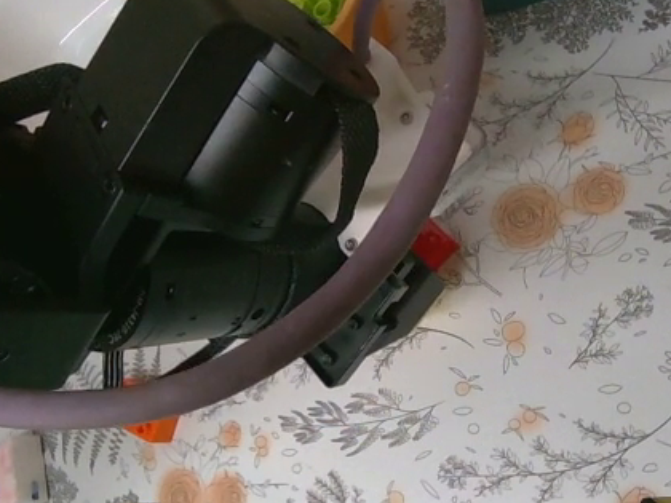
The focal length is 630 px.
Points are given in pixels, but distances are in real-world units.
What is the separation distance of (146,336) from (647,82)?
28.7 centimetres

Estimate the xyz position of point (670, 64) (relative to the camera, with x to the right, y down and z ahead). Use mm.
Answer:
(180, -101, 324)

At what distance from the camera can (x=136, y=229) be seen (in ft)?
0.593

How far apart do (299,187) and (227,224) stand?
0.077ft

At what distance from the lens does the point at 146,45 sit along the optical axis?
166mm

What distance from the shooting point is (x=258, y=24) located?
0.523 ft

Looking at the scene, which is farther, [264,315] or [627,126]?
[627,126]

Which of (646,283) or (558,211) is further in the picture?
(558,211)

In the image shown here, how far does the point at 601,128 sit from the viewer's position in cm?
33.5

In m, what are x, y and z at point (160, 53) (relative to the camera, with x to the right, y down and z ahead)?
(-0.043, -0.049, 0.161)

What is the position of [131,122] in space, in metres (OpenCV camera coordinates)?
(-0.051, -0.032, 0.165)

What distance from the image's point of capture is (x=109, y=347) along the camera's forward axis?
195mm

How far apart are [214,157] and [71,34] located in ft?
1.654

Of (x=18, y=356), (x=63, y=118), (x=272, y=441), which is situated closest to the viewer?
(x=18, y=356)

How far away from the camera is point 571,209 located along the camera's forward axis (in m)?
0.332

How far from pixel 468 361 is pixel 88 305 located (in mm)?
224

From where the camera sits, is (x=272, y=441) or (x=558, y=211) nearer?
(x=558, y=211)

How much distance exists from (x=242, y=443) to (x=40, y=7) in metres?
0.428

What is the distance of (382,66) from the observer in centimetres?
27.4

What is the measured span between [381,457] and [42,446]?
299 millimetres

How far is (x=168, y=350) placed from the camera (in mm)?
460

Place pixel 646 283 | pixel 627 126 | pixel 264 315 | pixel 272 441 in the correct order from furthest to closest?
pixel 272 441 > pixel 627 126 > pixel 646 283 > pixel 264 315

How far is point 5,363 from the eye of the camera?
0.540 feet
